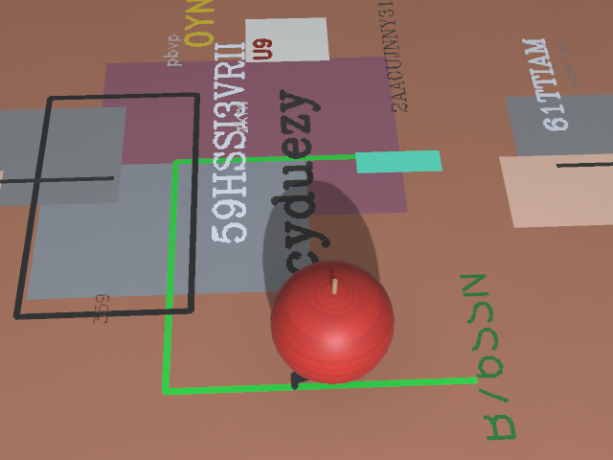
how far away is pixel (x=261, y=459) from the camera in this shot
Approx. 0.462 metres.

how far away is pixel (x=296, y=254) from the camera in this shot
Approx. 0.533 metres.

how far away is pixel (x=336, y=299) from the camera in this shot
Approx. 0.448 metres.

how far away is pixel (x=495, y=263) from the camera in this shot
Approx. 0.531 metres.

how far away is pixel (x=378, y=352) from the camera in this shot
Approx. 0.456 metres.

